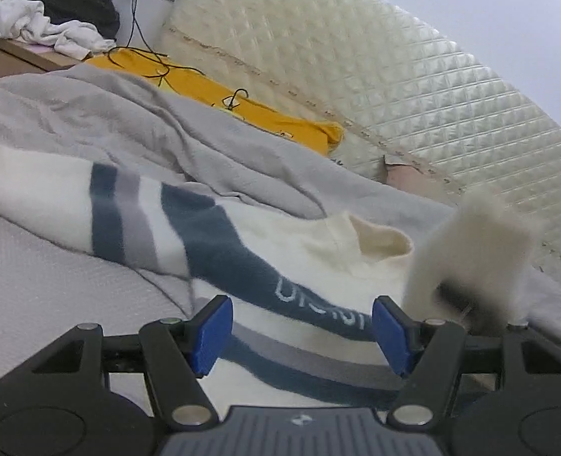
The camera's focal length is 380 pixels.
Question: How far away from the viewer does the point at (85, 244) sit? Answer in inches. Tell me briefly.
Answer: Close to 14.6 in.

Question: closest to cam between the point at (485, 17) and the point at (311, 399)? Answer in a sentence.
Answer: That would be the point at (311, 399).

Question: With the point at (322, 208) as zero, what's the depth of the point at (306, 53)? Answer in inches. Answer in a sentence.
Answer: The point at (306, 53) is farther by 9.5 in.

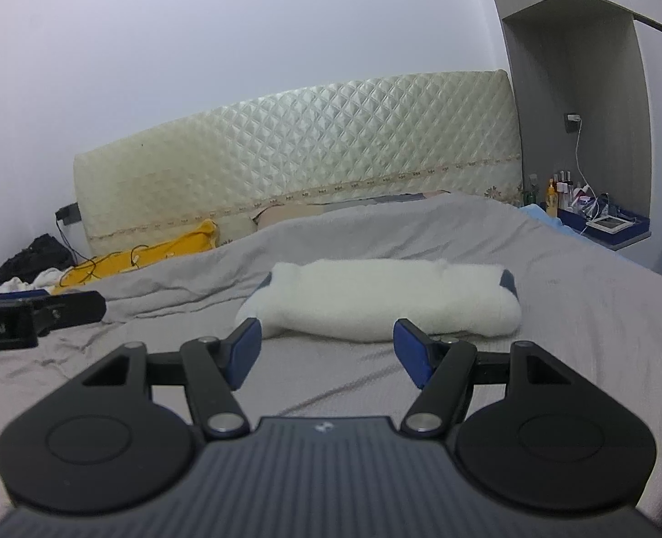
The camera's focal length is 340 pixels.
Question: How far away from the viewer does the point at (581, 156) sit? Answer in inches. Tell me briefly.
Answer: Close to 40.1 in.

Question: closest to cam between the point at (588, 77) and the point at (396, 251)? Answer in a sentence.
Answer: That would be the point at (396, 251).

Question: With the point at (486, 290) as zero, what's the depth of the point at (55, 369)? Answer in inches. Answer in a sentence.
Answer: The point at (55, 369) is farther by 3.4 in.

